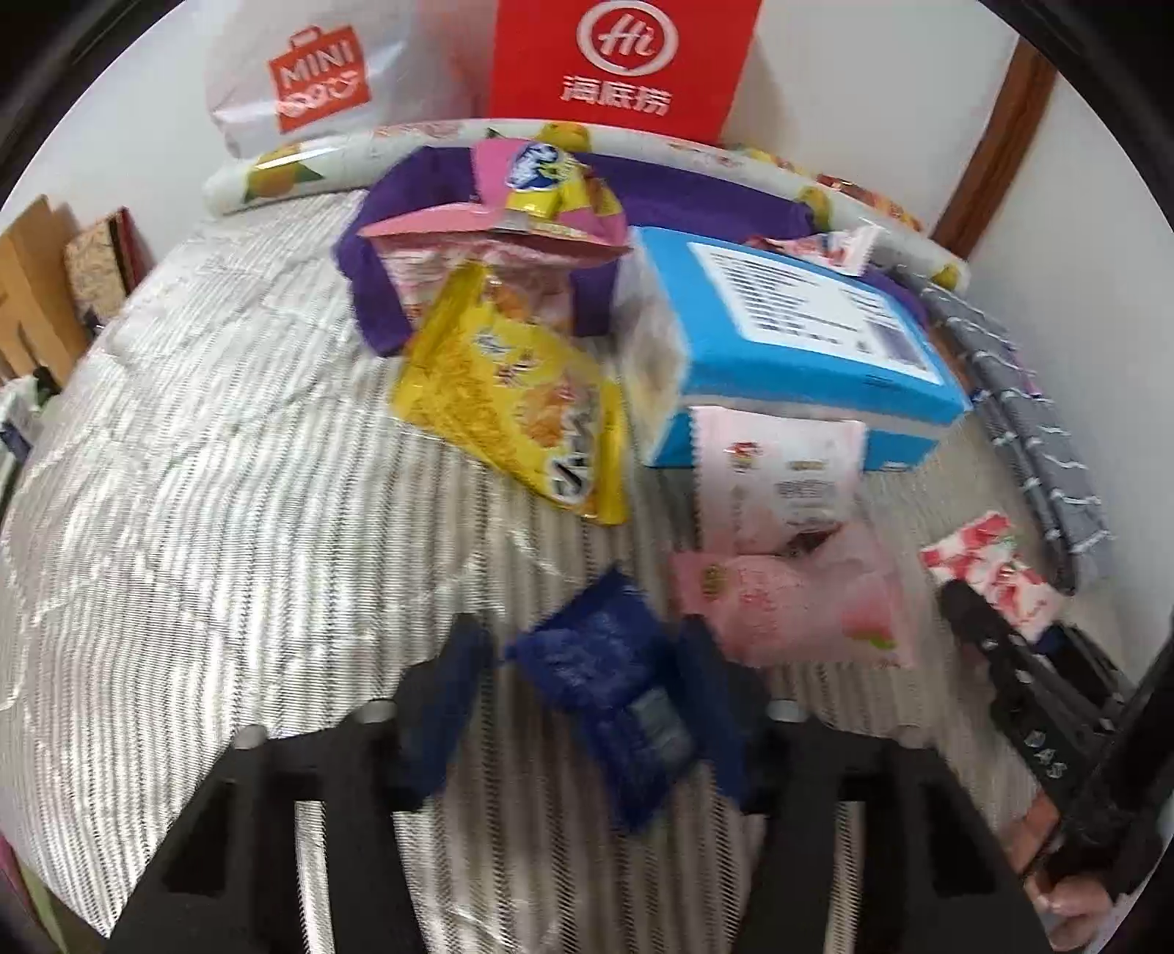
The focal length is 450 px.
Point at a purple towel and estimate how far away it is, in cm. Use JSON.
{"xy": [666, 197], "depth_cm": 30.5}
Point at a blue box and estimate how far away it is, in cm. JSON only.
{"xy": [715, 323], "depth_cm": 12.6}
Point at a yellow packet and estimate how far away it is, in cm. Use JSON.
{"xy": [499, 385], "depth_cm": 12.3}
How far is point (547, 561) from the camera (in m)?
0.138
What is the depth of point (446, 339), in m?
0.121
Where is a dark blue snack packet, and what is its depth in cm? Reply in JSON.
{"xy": [601, 660], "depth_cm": 10.9}
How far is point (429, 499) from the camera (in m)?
0.143
